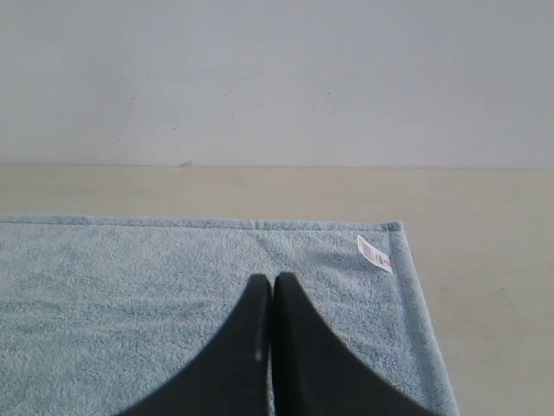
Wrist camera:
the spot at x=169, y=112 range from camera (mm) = 675
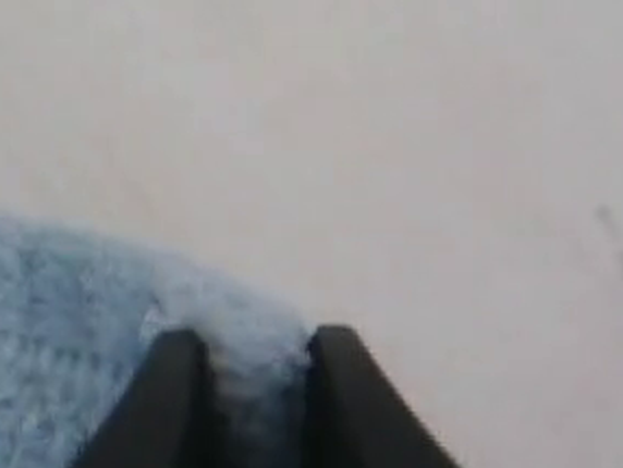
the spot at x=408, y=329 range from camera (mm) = 215
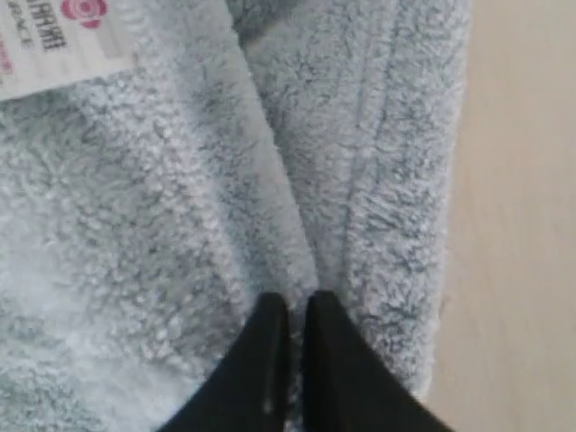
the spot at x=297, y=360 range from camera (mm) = 112
